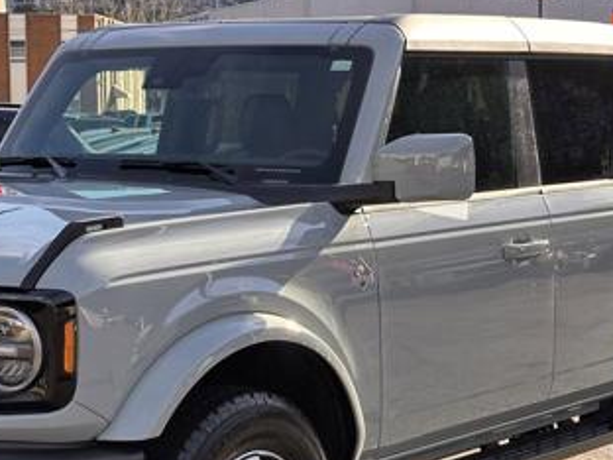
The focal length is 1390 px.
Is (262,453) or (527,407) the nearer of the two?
(262,453)

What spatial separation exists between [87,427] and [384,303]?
4.23 feet

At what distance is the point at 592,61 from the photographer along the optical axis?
5983 millimetres

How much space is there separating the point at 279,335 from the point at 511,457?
154 centimetres

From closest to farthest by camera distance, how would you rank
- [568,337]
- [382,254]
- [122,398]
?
[122,398] < [382,254] < [568,337]

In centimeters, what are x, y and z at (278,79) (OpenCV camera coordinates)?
(-10, -53, 499)

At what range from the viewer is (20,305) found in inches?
140

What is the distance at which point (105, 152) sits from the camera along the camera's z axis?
517cm

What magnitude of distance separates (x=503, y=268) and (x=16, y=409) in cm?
214

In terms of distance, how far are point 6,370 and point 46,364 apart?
0.13 m

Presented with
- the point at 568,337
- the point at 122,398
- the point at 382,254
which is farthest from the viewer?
the point at 568,337

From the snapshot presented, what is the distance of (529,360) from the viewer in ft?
17.3

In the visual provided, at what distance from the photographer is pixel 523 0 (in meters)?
81.1

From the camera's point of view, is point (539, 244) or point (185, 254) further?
point (539, 244)

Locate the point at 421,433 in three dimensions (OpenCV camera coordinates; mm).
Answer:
(396, 701, 4811)

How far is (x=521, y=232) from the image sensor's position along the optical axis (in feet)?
17.1

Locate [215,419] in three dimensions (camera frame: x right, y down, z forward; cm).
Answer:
(-26, 54, 394)

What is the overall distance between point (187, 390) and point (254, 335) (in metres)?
0.30

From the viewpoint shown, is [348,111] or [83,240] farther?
[348,111]

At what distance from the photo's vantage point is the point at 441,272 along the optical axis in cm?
482

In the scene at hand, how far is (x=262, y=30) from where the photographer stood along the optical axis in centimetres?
519

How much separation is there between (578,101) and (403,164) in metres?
1.57

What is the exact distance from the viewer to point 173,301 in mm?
3863
